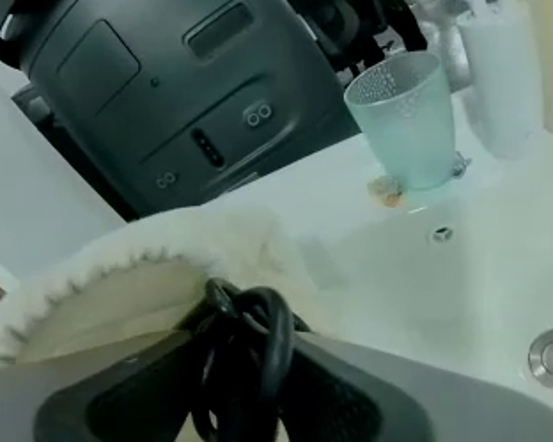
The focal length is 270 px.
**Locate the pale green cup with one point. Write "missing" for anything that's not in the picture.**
<406, 118>

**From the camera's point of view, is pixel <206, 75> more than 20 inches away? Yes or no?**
no

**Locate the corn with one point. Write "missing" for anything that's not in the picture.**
missing

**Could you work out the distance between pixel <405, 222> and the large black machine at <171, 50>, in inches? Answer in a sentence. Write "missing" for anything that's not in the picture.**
They're about 17.0 inches apart.

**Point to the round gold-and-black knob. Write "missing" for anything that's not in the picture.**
missing

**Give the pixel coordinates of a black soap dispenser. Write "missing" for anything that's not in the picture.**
missing

